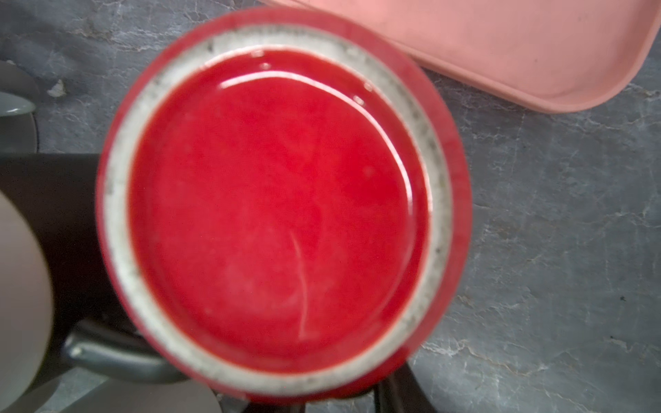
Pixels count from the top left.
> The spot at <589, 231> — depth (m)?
0.128 m
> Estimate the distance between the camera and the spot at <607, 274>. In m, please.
0.129 m
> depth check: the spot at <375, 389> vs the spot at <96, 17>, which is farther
The spot at <96, 17>
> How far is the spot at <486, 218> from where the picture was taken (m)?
0.129 m
